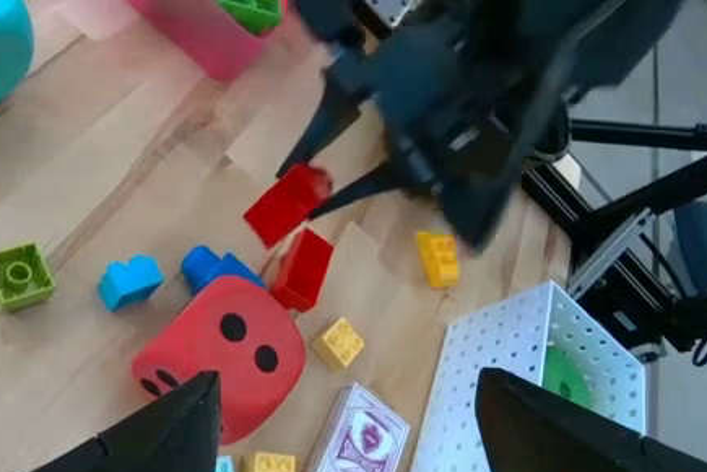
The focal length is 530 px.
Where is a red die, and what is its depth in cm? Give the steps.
Location: (233, 336)
Edge pixels: (180, 314), (274, 409)
Span in the image = √((274 − 180)² + (409 − 314)²) = 134 px
Actual span ≈ 7.8 cm
Depth = focal length × actual span ÷ span in the image = 530 × 7.8 ÷ 134 = 30.9 cm
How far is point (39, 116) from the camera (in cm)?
37.8
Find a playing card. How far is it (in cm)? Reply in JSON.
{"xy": [353, 463], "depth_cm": 40.1}
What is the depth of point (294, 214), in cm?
35.3
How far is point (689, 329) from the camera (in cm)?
80.2
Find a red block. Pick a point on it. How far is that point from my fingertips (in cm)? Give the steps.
Where the fingertips would meet: at (353, 390), depth ≈ 11.0 cm
Red block: at (294, 196), depth ≈ 35.1 cm
Forward = object depth − fingertip depth = 35.1 − 11.0 = 24.1 cm
Right of the fingertips ≈ -1.7 cm
Down from the fingertips ≈ -8.7 cm
Straight-line distance = √(forward² + right² + down²) = √(24.1² + (-1.7)² + (-8.7)²) = 25.7 cm
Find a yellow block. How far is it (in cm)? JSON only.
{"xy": [270, 469], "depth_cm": 35.9}
